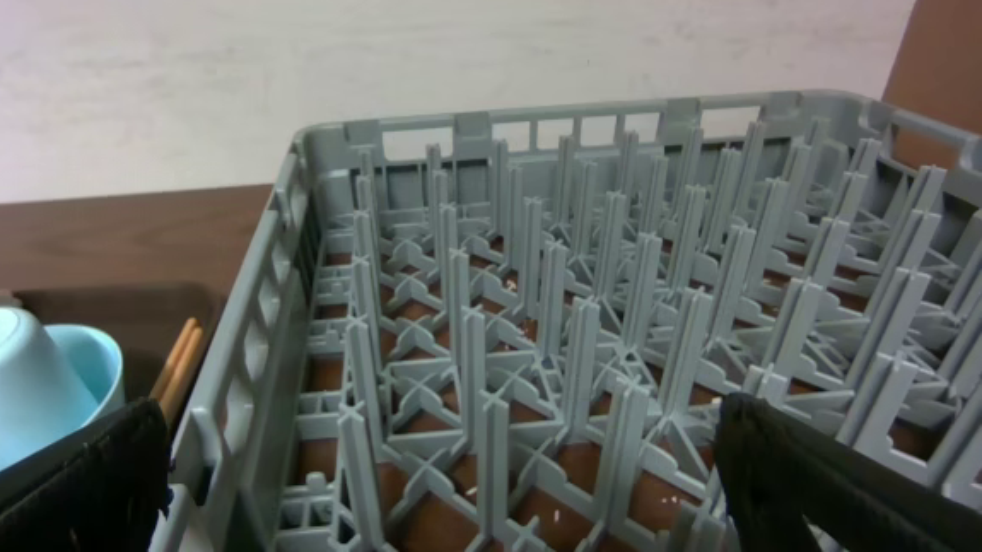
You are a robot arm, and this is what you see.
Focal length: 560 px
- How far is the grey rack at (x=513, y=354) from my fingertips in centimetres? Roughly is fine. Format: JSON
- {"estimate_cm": 24}
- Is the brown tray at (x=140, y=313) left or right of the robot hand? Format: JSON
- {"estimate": "left"}
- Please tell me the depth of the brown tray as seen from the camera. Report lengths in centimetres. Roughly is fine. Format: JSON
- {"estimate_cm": 41}
